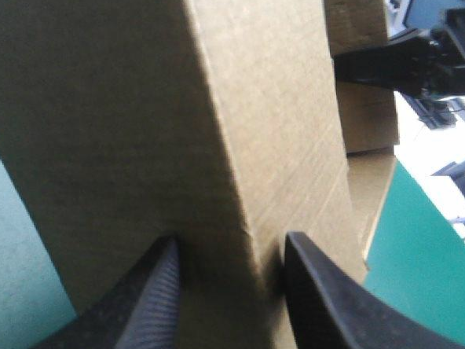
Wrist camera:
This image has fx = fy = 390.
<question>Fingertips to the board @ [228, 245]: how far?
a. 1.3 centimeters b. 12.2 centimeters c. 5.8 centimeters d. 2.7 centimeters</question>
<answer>a</answer>
